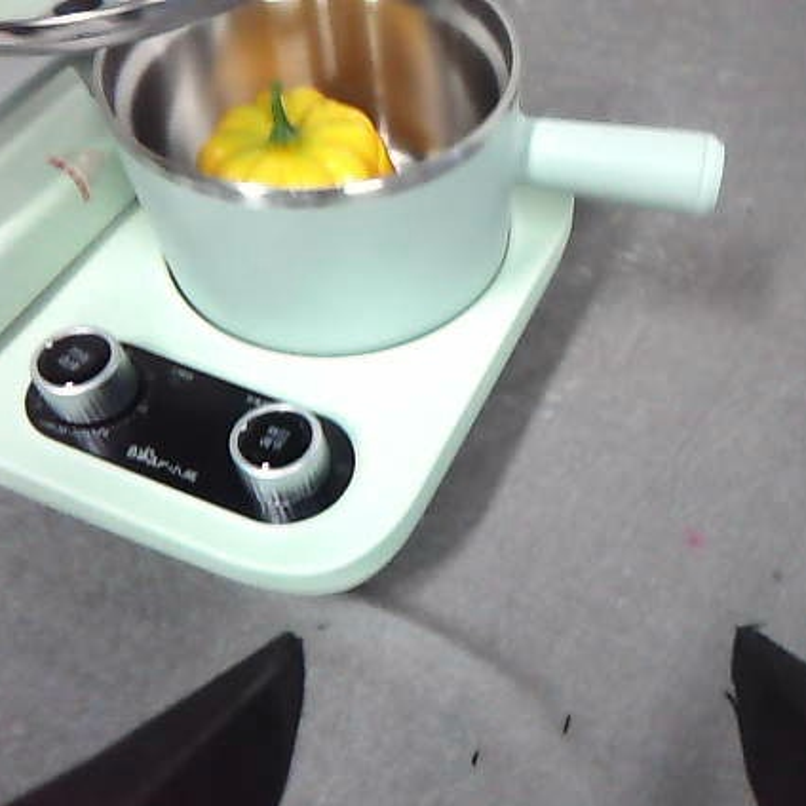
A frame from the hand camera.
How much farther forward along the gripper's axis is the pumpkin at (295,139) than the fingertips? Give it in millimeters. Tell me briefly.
264 mm or so.
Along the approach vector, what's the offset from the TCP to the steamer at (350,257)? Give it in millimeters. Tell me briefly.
208 mm along the approach axis.
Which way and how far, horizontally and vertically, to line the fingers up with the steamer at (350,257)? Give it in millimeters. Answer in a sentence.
Correction is 59 mm to the left and 26 mm up.
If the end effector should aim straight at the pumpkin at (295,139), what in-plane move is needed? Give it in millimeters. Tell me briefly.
About 88 mm to the left and 65 mm up.
